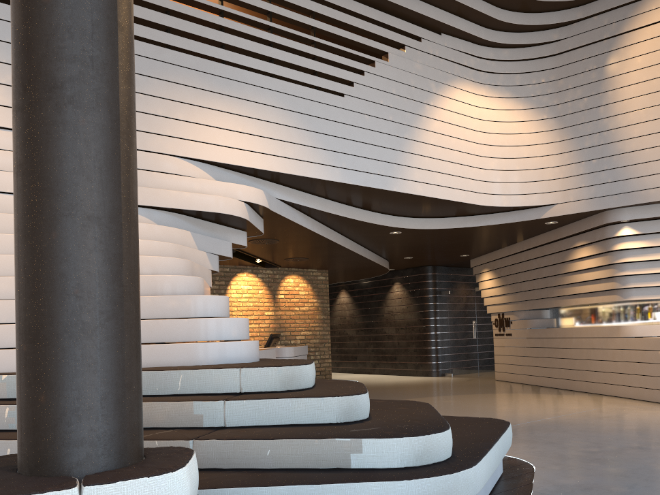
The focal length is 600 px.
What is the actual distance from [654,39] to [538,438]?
18.6ft

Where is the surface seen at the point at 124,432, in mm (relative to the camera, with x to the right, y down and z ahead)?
(-638, 570, 1812)

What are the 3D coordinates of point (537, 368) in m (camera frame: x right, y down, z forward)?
(3.91, 2.26, 11.11)

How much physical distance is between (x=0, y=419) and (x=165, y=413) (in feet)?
3.60

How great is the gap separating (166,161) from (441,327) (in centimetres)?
1003

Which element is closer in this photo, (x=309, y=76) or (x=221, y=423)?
(x=221, y=423)

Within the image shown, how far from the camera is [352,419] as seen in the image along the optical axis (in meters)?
3.56

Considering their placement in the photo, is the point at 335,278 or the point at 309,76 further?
the point at 335,278

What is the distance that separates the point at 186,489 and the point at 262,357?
691 cm

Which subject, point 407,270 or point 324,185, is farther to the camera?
point 407,270

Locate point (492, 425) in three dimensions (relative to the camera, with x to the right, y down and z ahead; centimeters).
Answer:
(123, 134, 444)

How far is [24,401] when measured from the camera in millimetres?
1764

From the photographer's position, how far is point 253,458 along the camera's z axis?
3146 mm

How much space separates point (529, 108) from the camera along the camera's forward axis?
9115 mm

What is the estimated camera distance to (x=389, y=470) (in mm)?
3046

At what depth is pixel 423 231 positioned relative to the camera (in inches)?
381

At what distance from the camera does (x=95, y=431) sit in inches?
68.7

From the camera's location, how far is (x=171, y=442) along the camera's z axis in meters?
3.24

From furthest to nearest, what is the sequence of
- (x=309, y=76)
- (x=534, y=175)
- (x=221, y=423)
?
(x=534, y=175) → (x=309, y=76) → (x=221, y=423)

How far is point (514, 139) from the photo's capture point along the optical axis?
9.05m

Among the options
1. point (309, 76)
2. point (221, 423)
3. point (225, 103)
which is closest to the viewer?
point (221, 423)

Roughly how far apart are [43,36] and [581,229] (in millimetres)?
8646

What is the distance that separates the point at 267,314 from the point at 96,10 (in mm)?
10405
